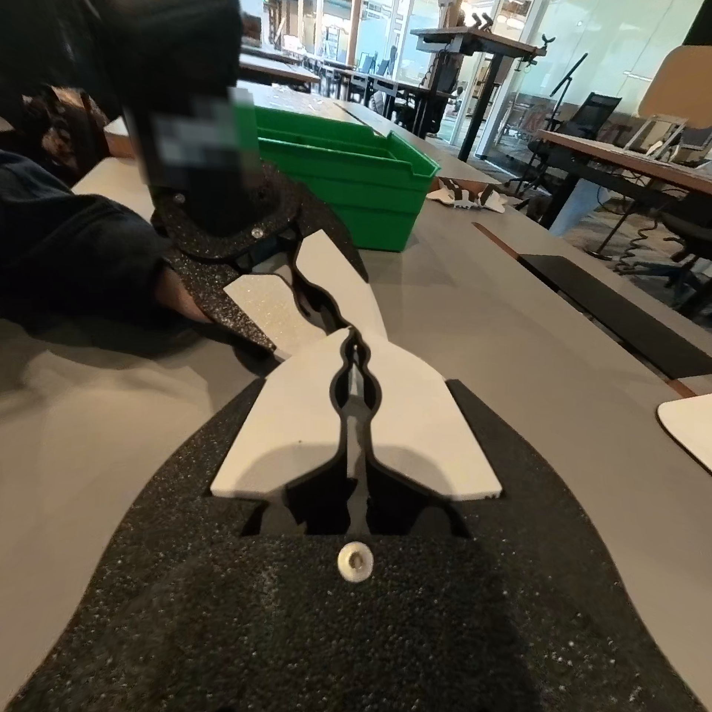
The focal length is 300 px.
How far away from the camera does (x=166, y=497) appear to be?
62 mm

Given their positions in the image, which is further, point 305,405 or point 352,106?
point 352,106

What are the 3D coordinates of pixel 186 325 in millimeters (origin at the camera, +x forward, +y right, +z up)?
(234, -133, 24)

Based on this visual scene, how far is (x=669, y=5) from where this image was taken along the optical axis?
2.888 metres

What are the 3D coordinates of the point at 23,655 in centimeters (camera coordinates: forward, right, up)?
(10.6, -11.7, -10.6)

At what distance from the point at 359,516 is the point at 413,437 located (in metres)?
0.105

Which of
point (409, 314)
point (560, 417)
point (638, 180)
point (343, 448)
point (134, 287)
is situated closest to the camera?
point (343, 448)

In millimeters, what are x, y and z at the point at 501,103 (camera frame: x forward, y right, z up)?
(4631, 2262, 3912)

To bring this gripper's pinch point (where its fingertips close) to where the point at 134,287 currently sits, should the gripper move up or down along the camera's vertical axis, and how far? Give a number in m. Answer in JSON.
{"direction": "up", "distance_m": 0.036}

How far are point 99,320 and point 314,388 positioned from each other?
0.737ft

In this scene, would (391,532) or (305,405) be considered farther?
(391,532)

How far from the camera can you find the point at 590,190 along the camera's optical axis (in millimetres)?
2078

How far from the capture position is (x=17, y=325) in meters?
0.206

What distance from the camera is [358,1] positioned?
16.192ft

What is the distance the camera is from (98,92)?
951mm

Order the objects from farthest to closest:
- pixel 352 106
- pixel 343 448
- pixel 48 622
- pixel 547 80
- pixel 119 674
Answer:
pixel 547 80, pixel 352 106, pixel 48 622, pixel 343 448, pixel 119 674

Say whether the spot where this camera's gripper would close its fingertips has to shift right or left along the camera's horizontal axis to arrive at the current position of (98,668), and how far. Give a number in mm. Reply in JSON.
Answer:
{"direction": "left", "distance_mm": 33}

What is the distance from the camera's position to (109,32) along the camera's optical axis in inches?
3.30

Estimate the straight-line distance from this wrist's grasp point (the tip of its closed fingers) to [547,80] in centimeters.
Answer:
599.9

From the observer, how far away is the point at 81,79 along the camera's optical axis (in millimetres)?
920

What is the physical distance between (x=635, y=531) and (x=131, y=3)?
31.7 centimetres

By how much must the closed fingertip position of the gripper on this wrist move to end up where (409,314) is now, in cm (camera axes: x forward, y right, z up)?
(15.4, 5.3, 3.1)

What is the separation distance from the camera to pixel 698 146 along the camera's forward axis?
79.69 inches

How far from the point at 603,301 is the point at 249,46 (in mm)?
4362

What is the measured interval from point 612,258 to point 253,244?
3463mm

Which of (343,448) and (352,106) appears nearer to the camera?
(343,448)

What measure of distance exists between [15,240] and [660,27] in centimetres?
531.5
